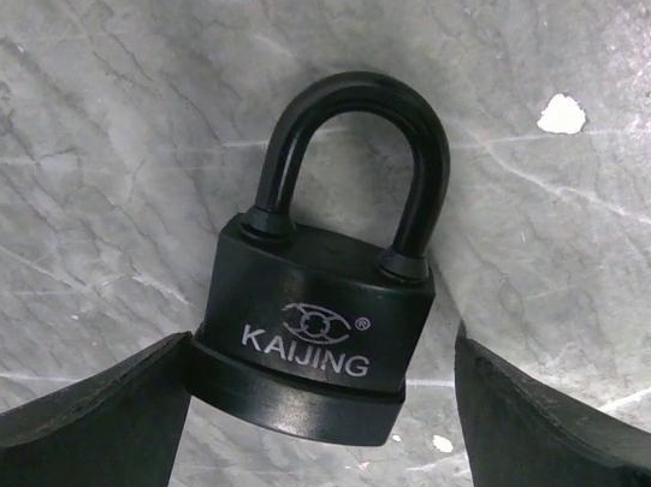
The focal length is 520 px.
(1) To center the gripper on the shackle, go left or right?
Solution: It's right for the shackle.
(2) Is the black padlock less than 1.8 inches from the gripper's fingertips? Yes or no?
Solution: Yes.
